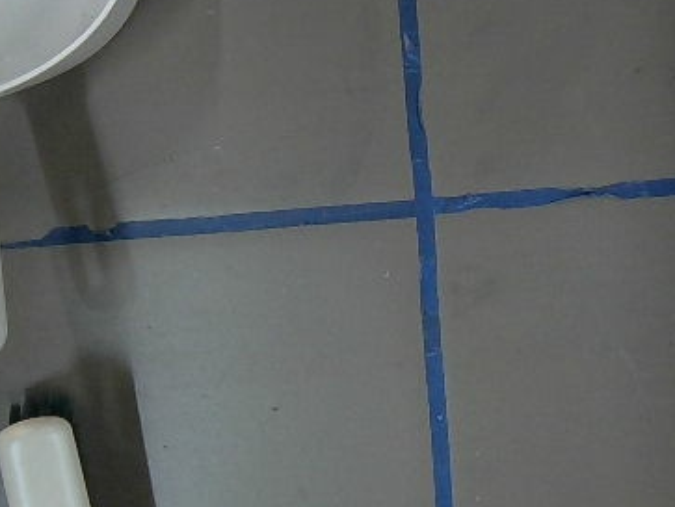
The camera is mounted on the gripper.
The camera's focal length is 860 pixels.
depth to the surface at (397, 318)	0.492 metres.
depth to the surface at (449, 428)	0.497 metres.
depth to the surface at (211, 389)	0.500 metres.
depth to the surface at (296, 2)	0.477 metres.
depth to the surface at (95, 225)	0.494 metres.
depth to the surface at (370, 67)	0.478 metres.
